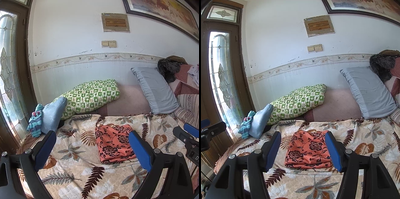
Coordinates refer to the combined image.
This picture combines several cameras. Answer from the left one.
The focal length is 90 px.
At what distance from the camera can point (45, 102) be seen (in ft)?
4.053

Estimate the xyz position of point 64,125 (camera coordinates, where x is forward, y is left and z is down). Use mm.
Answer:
(711, 289, 212)

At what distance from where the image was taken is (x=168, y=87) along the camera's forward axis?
849 millimetres

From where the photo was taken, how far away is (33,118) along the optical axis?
0.587 meters

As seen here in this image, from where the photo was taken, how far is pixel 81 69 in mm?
1071

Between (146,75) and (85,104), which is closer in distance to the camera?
(85,104)

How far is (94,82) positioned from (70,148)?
69.8 cm

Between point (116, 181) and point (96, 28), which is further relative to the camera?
point (96, 28)

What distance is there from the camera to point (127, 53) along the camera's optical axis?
1.001 m

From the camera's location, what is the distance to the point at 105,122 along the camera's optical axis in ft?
2.484

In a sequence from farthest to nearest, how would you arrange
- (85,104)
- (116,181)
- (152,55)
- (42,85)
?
(42,85) → (152,55) → (85,104) → (116,181)

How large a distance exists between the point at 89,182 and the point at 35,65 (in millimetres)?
1421

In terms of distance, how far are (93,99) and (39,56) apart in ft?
3.229

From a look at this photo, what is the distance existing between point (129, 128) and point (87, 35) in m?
1.082

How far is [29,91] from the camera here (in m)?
0.982

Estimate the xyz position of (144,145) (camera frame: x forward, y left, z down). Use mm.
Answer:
(79, -47, 45)

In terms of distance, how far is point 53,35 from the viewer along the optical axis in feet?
2.963
